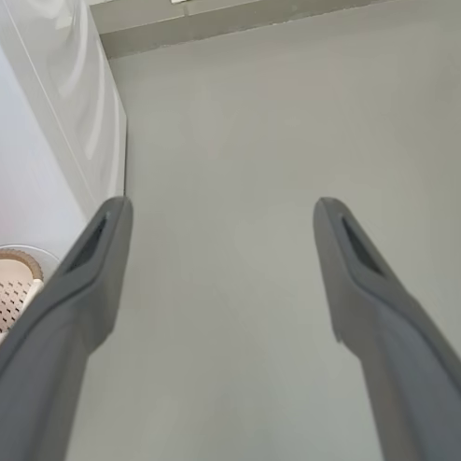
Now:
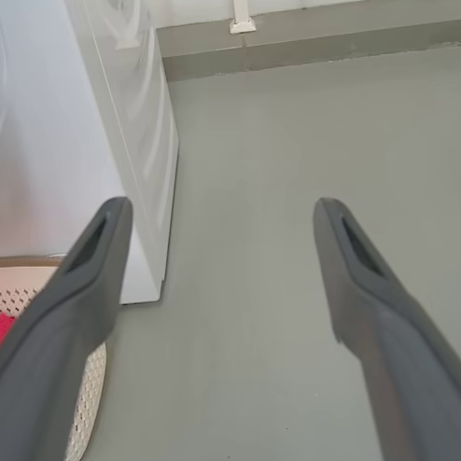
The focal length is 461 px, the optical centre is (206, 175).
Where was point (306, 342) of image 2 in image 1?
[266, 305]
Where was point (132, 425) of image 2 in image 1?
[98, 409]
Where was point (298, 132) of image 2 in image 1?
[246, 98]
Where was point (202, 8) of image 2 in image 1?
out of view
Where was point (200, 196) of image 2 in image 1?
[152, 172]
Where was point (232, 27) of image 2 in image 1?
out of view
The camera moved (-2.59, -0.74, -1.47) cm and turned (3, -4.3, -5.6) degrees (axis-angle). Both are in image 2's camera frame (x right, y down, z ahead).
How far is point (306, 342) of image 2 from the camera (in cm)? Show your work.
Match in image 1: (266, 305)
Lens distortion: small
Without the rotation = (266, 305) rotated by (-3, 4.3, 5.6) degrees = (288, 340)
Parallax in x = 288 - 306 = -18 px
Pixels from centre = 288 - 206 = 82 px
Depth = (focal length * move right - pixels from centre * move ahead) / parallax = (461 * (-2.59) - 82 * (-1.47)) / (-18) = (-1193.99 - (-120.54)) / (-18) = -1073.45 / (-18) = 59.6 cm
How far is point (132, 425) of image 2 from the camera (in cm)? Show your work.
Match in image 1: (98, 409)
Lens distortion: small
Without the rotation = (98, 409) rotated by (-3, 4.3, 5.6) degrees = (108, 426)
Parallax in x = 108 - 132 = -24 px
Pixels from centre = 108 - 206 = -98 px
Depth = (focal length * move right - pixels from centre * move ahead) / parallax = (461 * (-2.59) - (-98) * (-1.47)) / (-24) = (-1193.99 - 144.06) / (-24) = -1338.05 / (-24) = 55.8 cm
